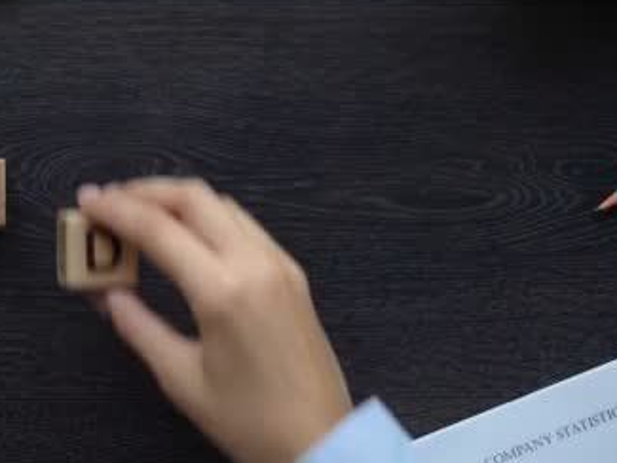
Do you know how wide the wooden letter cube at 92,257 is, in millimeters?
30 millimeters
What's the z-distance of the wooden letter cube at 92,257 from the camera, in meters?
0.811 meters
